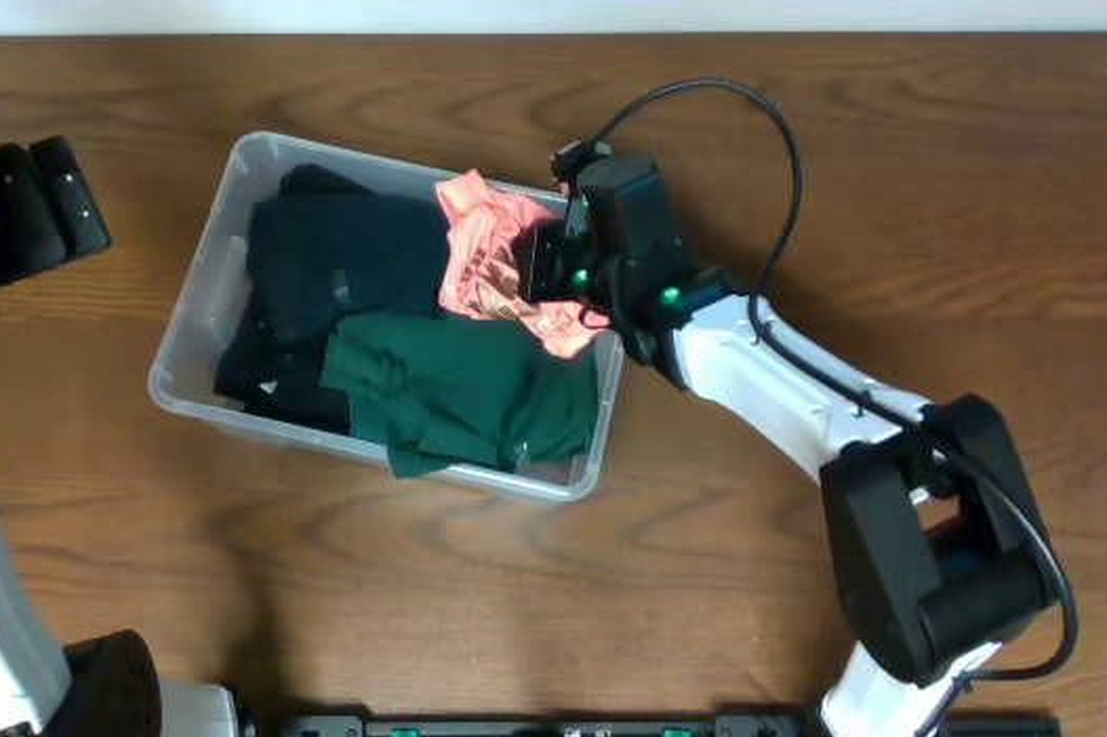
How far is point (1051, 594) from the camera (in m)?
0.482
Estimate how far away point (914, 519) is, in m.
0.466
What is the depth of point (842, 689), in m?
0.638
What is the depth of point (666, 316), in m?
0.639
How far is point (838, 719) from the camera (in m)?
0.659
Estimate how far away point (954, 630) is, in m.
0.472
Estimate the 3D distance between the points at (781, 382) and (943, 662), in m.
0.167
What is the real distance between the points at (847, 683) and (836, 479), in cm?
22.8
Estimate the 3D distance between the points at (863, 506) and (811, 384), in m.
0.096
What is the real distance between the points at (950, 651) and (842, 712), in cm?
19.8
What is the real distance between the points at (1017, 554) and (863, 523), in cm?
8.8
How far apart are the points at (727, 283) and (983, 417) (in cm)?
21.3
